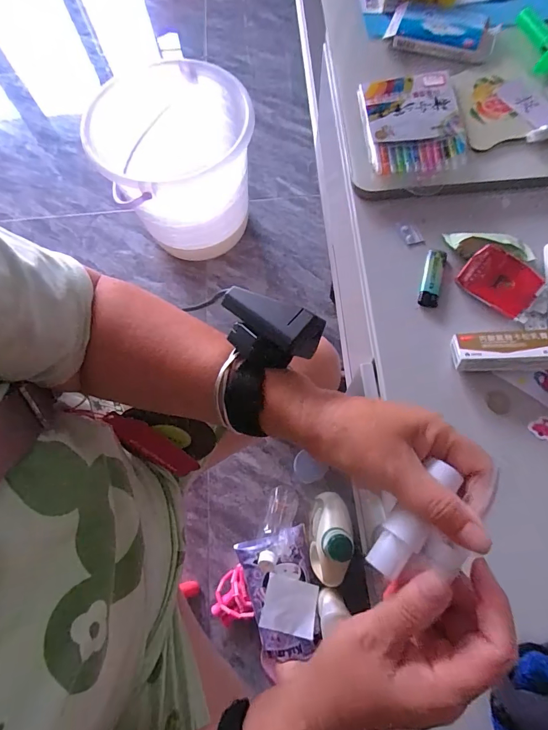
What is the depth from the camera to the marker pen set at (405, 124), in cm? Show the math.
Edges: (403, 76), (422, 175)
Physical size across the line of sight ≈ 12.9 cm
Size in pixels = √((422 − 403)² + (175 − 76)²) = 101 px
Focal length ≈ 370 px
Depth = focal length × physical size / size in pixels = 370 × 12.9 / 101 = 47.3 cm
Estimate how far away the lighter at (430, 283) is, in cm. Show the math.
Edges: (438, 250), (426, 308)
Physical size across the line of sight ≈ 7.0 cm
Size in pixels = √((438 − 426)² + (308 − 250)²) = 59 px
Depth = focal length × physical size / size in pixels = 370 × 7.0 / 59 = 43.9 cm
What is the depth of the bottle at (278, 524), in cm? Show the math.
Edges: (287, 487), (266, 572)
Physical size across the line of sight ≈ 16.0 cm
Size in pixels = √((287 − 266)² + (572 − 487)²) = 88 px
Depth = focal length × physical size / size in pixels = 370 × 16.0 / 88 = 67.3 cm
